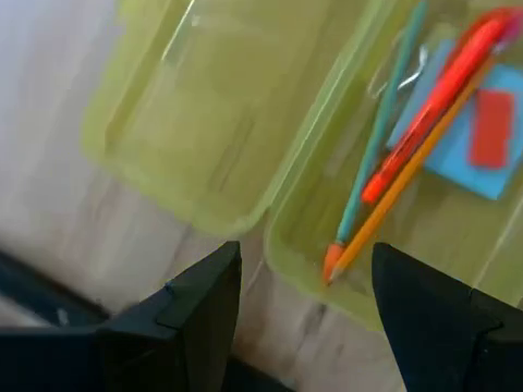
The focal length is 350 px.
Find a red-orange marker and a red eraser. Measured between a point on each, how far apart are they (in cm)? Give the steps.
Red-orange marker: at (442, 93), depth ≈ 22.2 cm
Red eraser: at (491, 124), depth ≈ 22.3 cm
Offset across the image ≈ 3.7 cm
Depth offset = 22.3 - 22.2 = 0.1 cm
Total distance = √(offset across the image² + depth offset²) = √(3.7² + 0.1²) = 3.7 cm
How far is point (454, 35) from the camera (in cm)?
23.3
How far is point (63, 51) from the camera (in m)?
0.267
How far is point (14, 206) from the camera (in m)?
0.272
